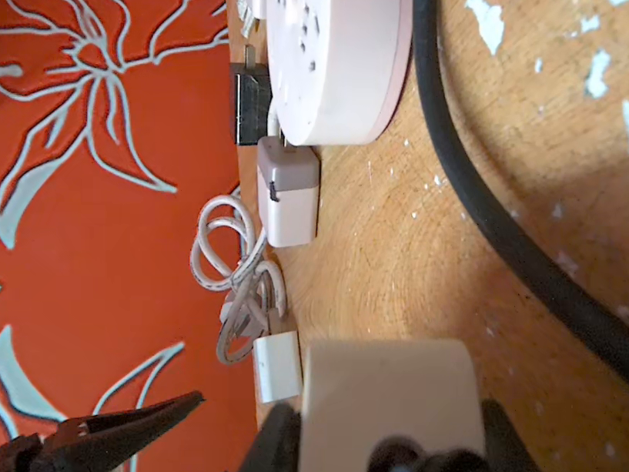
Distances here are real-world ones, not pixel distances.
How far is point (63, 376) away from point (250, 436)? 19.8 centimetres
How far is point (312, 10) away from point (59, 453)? 24.7 centimetres
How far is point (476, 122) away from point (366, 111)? 5.1 centimetres
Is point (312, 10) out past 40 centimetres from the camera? no
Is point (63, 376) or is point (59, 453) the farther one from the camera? point (63, 376)
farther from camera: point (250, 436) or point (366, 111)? point (250, 436)
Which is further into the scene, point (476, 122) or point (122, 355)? point (122, 355)
